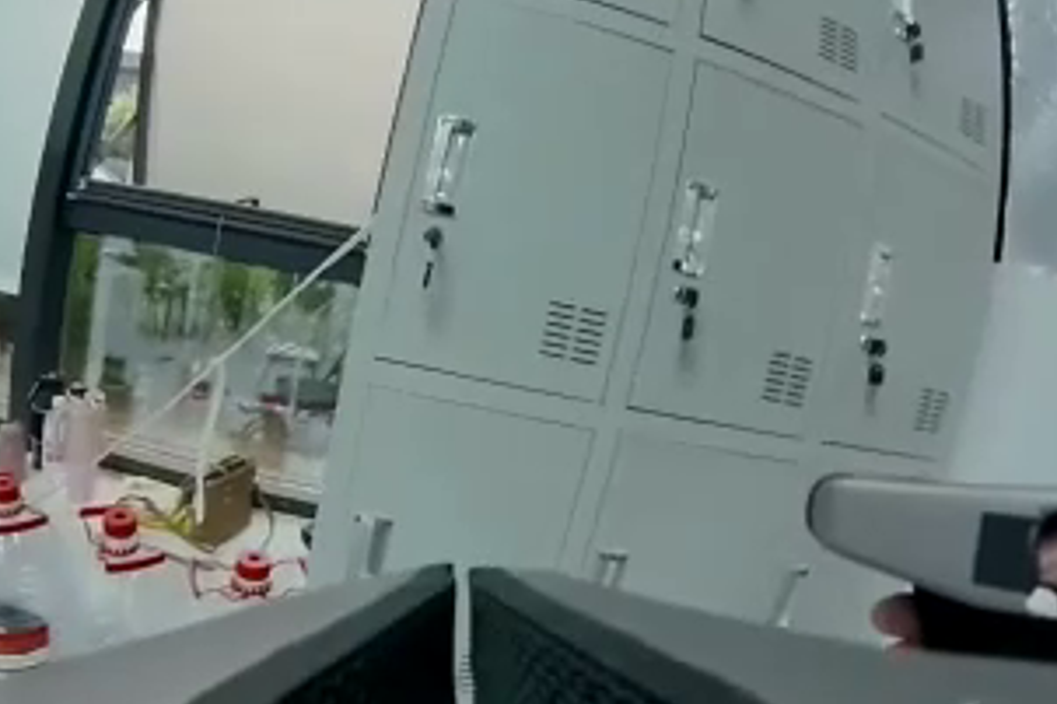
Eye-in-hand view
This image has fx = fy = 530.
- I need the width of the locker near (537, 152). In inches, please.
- 10.4 inches
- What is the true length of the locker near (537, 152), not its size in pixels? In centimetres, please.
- 41.3 centimetres
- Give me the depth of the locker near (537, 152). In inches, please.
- 22.2 inches
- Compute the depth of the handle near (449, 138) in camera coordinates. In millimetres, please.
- 555 millimetres
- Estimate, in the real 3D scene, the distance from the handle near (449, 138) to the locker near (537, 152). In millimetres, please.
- 96 millimetres
